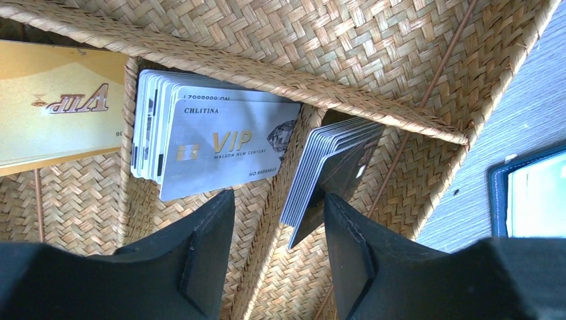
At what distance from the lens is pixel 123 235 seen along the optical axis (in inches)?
6.29

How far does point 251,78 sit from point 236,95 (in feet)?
0.062

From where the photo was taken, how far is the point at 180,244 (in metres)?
0.077

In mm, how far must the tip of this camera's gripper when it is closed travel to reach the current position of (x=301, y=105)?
66

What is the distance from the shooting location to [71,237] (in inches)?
9.10

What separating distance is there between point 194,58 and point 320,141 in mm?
68

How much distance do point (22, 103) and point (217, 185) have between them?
0.316ft

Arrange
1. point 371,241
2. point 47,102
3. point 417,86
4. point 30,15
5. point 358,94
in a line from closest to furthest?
point 371,241 < point 30,15 < point 47,102 < point 358,94 < point 417,86

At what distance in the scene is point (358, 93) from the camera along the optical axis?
17.5 centimetres

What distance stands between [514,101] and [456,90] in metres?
0.066

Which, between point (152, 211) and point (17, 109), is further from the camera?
point (152, 211)

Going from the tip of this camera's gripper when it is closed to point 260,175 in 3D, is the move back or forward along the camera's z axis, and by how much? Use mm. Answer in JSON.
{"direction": "forward", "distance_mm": 41}

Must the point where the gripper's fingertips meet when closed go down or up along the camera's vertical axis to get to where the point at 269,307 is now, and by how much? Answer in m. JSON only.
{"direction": "down", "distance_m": 0.128}

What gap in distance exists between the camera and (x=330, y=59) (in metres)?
0.182

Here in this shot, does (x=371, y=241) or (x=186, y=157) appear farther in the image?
(x=186, y=157)

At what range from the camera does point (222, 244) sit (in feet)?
0.371

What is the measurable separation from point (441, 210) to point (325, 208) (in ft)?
0.516

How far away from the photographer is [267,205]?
218mm

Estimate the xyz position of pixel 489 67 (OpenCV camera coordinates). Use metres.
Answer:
(0.107, -0.049, 0.149)

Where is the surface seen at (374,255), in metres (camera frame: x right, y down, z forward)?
(0.021, 0.022, 0.068)

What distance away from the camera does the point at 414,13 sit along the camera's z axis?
0.172 m

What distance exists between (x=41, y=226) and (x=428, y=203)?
0.277 metres

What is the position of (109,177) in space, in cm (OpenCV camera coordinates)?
(-12.7, 1.2, 20.9)

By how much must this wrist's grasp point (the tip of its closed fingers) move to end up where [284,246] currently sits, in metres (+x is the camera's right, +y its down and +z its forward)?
(0.004, 0.056, 0.101)

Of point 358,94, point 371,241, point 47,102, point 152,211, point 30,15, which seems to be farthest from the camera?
point 152,211

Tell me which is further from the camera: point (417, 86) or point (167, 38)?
point (417, 86)

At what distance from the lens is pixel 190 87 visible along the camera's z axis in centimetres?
12.4
